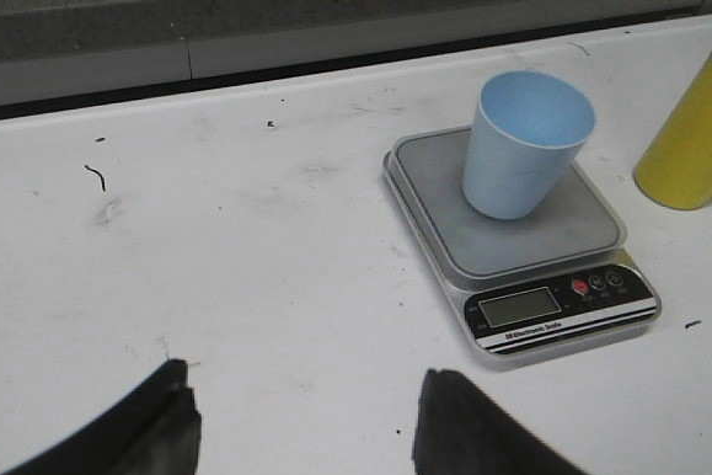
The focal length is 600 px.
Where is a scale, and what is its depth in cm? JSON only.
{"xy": [541, 286], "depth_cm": 42.9}
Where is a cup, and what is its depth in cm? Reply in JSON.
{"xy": [533, 126], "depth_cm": 43.1}
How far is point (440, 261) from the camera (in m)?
0.43
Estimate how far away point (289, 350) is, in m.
0.41
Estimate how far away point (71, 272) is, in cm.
43.9
